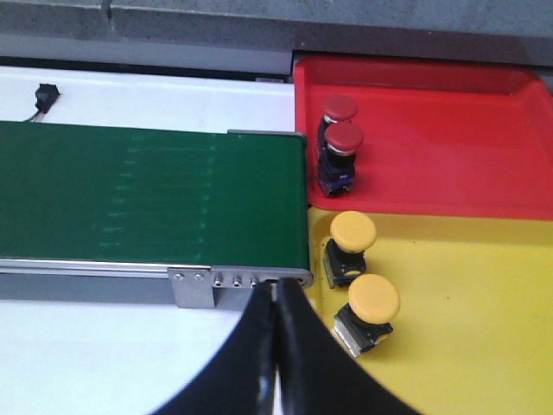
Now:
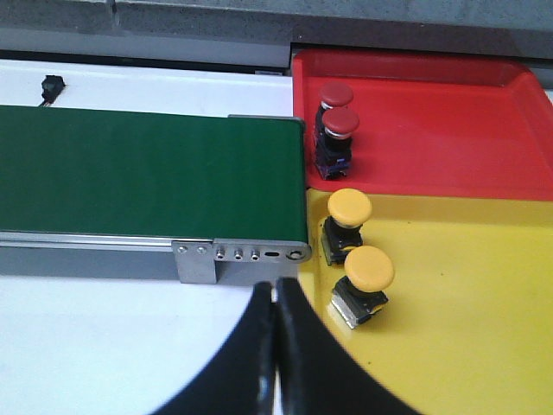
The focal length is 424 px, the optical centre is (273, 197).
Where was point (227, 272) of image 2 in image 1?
[226, 297]
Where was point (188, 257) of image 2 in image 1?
[185, 283]
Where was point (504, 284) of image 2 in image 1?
[512, 309]
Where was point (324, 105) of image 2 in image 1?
[327, 119]
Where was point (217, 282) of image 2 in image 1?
[215, 306]
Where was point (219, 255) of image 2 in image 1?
[217, 282]
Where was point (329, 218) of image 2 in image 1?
[332, 241]
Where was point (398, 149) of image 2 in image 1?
[403, 162]
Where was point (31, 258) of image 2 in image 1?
[24, 280]
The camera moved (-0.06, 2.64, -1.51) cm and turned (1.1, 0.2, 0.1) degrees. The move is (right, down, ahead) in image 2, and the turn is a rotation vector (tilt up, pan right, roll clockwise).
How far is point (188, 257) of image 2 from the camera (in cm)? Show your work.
Match in image 1: (185, 283)
Lens distortion: small
Corrected for the turn = (185, 283) rotated by (-1.1, -0.2, -0.1) degrees = (183, 292)
Disparity in y = 292 - 257 = 35 px
Pixels from centre = 292 - 197 = 95 px
Depth = (focal length * move down - pixels from centre * move ahead) / disparity = (424 * 2.64 - 95 * (-1.51)) / 35 = (1119.36 - (-143.45)) / 35 = 1262.81 / 35 = 36.1 cm
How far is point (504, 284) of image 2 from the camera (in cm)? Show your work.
Match in image 1: (512, 309)
Lens distortion: small
Corrected for the turn = (512, 309) rotated by (-1.1, -0.2, -0.1) degrees = (512, 317)
Disparity in y = 317 - 284 = 33 px
Pixels from centre = 317 - 197 = 120 px
Depth = (focal length * move down - pixels from centre * move ahead) / disparity = (424 * 2.64 - 120 * (-1.51)) / 33 = (1119.36 - (-181.2)) / 33 = 1300.56 / 33 = 39.4 cm
